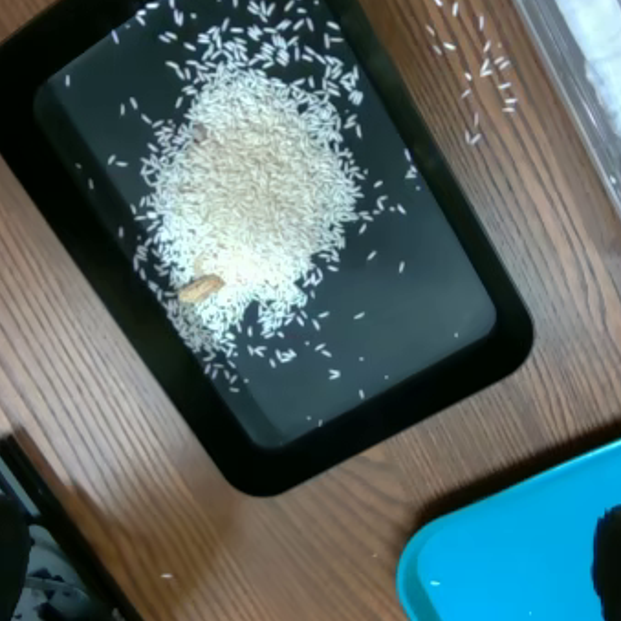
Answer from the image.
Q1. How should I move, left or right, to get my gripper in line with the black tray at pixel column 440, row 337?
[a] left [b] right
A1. [b]

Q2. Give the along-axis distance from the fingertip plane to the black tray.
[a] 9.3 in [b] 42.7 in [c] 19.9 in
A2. [a]

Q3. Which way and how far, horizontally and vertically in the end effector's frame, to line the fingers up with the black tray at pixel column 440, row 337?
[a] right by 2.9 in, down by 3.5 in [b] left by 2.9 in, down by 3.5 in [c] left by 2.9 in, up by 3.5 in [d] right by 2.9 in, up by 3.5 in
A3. [a]

